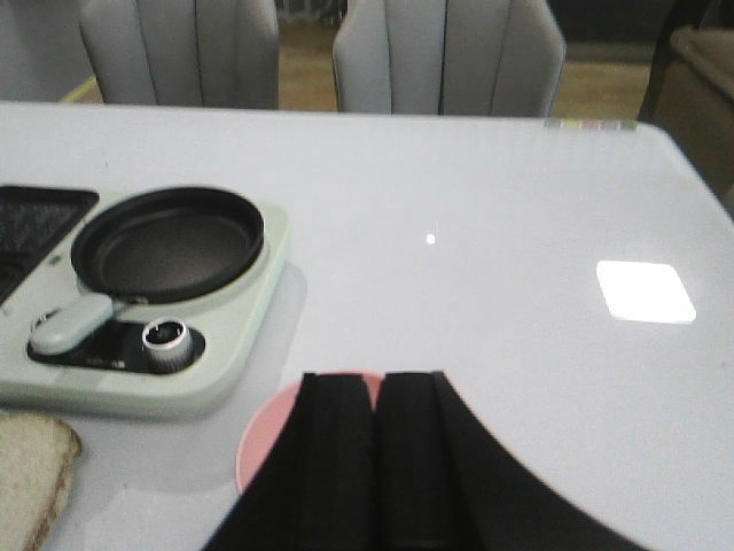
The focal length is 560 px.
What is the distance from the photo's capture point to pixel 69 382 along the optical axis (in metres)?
0.408

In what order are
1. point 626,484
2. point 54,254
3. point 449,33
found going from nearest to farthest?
point 626,484 → point 54,254 → point 449,33

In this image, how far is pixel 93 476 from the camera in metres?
0.413

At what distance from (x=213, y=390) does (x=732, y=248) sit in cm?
56.5

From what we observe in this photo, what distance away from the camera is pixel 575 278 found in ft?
1.919

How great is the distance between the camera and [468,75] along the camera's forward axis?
4.214 ft

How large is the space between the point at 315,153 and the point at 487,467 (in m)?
0.750

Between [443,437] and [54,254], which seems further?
[54,254]

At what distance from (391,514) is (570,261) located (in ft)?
1.886

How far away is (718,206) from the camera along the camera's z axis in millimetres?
689

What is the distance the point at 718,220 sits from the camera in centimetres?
66.5

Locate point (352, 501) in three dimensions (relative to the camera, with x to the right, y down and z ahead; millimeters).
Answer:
(-1, 32, 76)

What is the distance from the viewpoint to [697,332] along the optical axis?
0.527 m

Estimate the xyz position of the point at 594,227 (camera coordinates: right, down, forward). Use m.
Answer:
(0.267, -0.040, 0.655)

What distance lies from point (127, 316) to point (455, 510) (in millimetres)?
435

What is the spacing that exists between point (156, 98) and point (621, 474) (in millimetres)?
1442

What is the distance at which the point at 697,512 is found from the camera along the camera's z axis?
393 mm

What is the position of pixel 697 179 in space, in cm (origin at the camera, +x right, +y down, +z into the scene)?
(43.3, -10.7, 73.9)

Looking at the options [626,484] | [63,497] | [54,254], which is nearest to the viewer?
[63,497]

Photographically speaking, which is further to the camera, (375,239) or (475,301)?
(375,239)

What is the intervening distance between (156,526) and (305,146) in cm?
55.6

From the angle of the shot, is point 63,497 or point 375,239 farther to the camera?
point 375,239

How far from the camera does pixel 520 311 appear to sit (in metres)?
0.548
